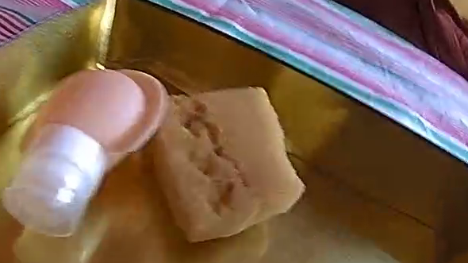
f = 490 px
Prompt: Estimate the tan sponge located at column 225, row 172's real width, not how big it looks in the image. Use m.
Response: Approx. 0.061 meters.

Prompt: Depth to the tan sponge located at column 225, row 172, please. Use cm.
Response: Approx. 20.8 centimeters.

